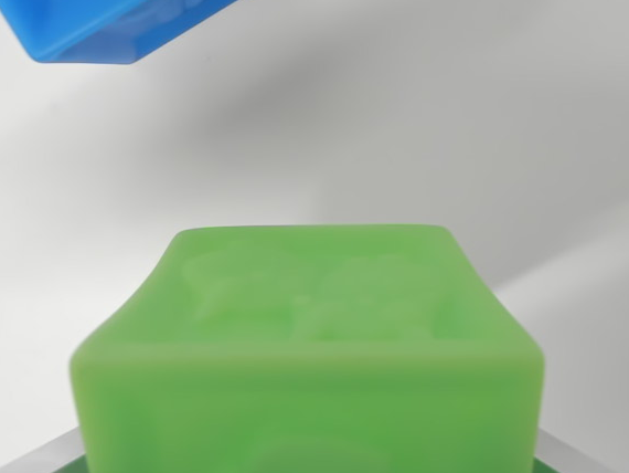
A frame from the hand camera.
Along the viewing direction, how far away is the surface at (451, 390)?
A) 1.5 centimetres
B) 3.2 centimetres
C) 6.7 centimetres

C) 6.7 centimetres

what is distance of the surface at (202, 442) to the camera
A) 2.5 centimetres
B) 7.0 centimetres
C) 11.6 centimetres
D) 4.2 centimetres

B) 7.0 centimetres

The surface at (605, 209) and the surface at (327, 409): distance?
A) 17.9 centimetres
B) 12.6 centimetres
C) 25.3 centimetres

B) 12.6 centimetres

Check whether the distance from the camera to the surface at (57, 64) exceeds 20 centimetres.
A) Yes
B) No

B) No

